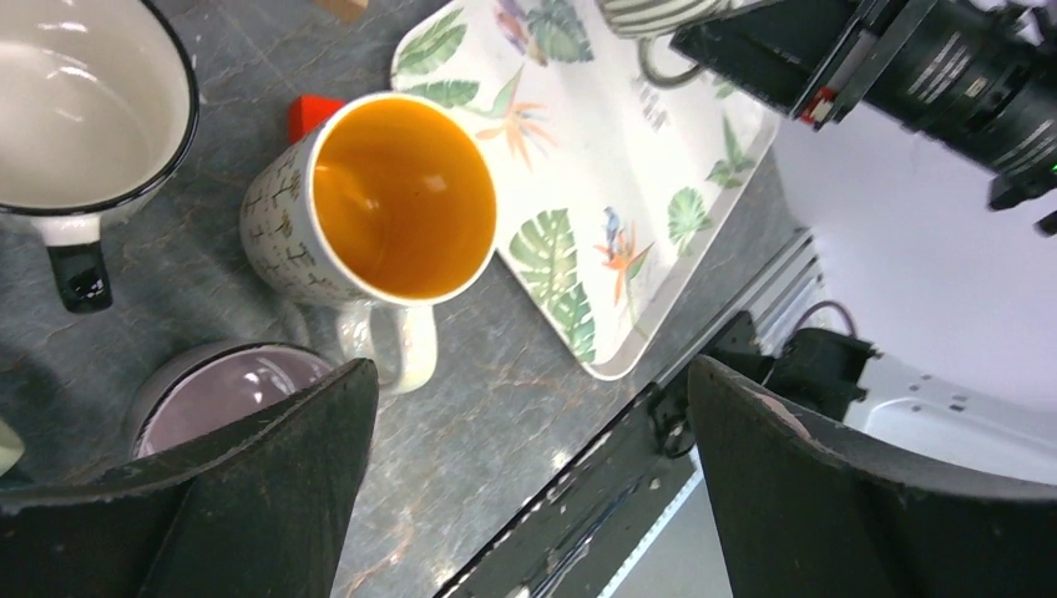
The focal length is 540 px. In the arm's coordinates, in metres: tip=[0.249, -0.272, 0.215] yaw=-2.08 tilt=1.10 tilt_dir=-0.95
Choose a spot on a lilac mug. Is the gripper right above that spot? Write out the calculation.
Lilac mug: pixel (212, 385)
Going straight down, the gripper lands at: (303, 350)
Gap right in the picture ≈ -0.044 m
Gap up in the picture ≈ -0.017 m
Picture right, in the arm's axes = (cos(yaw), sin(yaw)) = (cos(-2.08), sin(-2.08)) = (-0.487, -0.873)
Picture up, in the arm's axes = (-sin(yaw), cos(yaw)) = (0.873, -0.487)
Move = gap right * picture right + gap up * picture up = -0.044 * (-0.487, -0.873) + (-0.017) * (0.873, -0.487) = (0.007, 0.047) m
New position = tip + move = (0.249, -0.272) + (0.007, 0.047) = (0.256, -0.225) m
Length of the move = sqrt(0.007^2 + 0.047^2) = 0.048 m
Lined up (within 0.02 m)? 0.048 >= 0.02, so no
